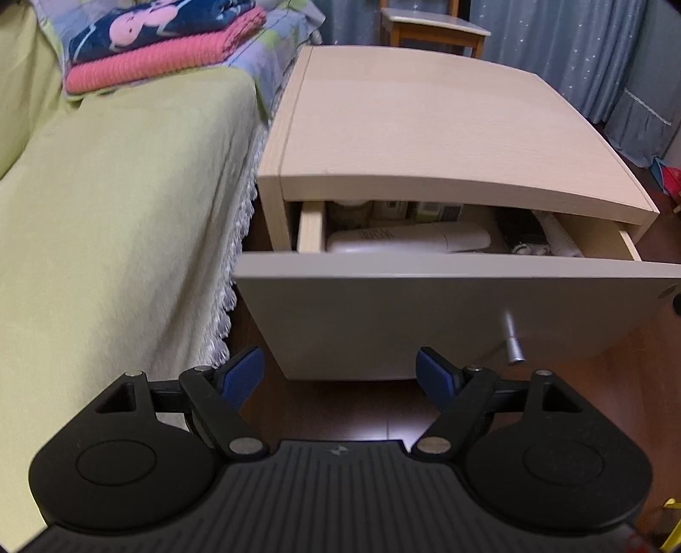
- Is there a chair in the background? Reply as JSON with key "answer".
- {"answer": "yes"}
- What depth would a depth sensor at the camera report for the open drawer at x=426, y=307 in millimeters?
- ~185 millimeters
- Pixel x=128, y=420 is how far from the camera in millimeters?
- ~61 millimeters
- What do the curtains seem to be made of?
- Blue-grey fabric
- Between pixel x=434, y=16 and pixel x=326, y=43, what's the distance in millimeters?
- ~529 millimeters
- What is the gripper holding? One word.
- Nothing
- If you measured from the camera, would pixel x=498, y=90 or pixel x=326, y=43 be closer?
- Pixel x=498, y=90
